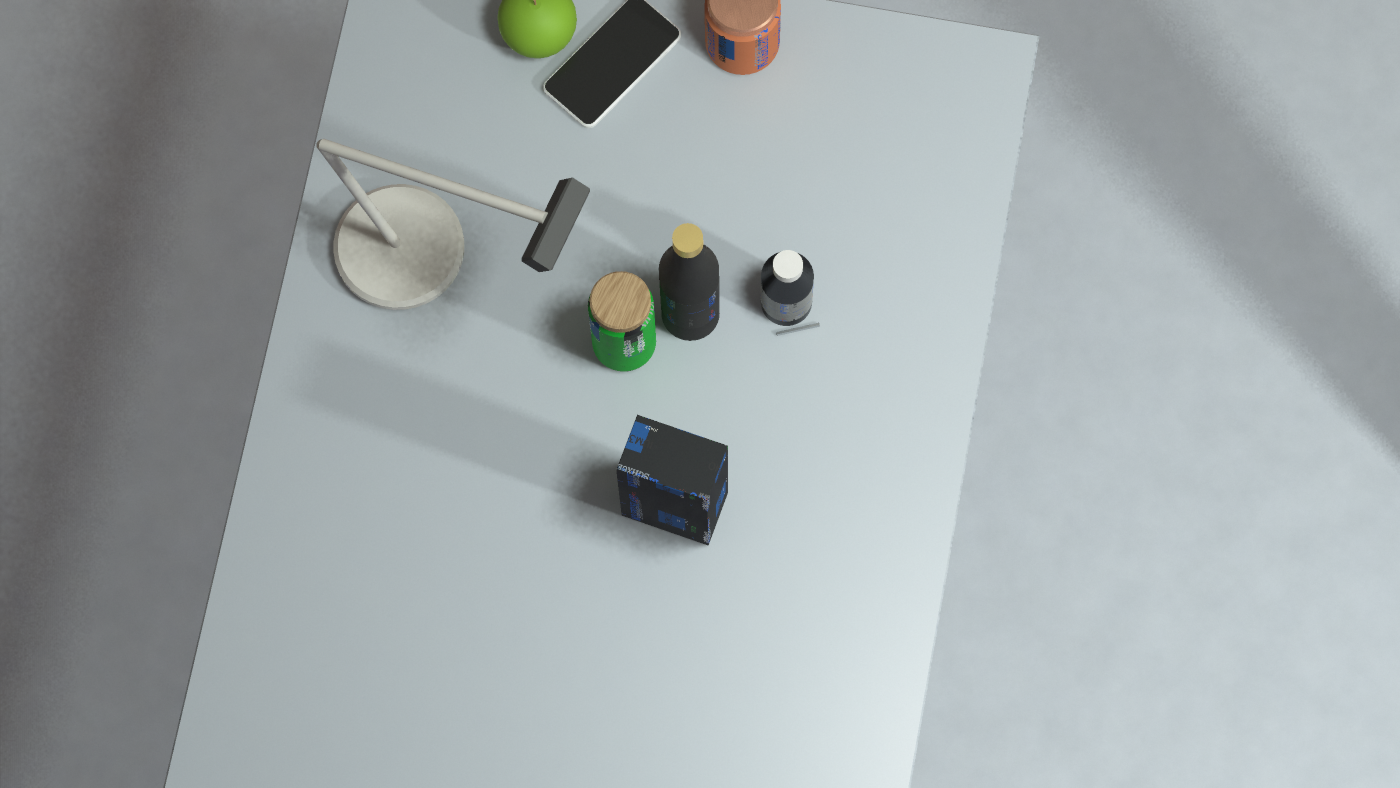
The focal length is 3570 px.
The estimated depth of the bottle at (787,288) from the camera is 11.7 feet.
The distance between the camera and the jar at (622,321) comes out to 11.6 feet.
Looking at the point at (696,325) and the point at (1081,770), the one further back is the point at (1081,770).
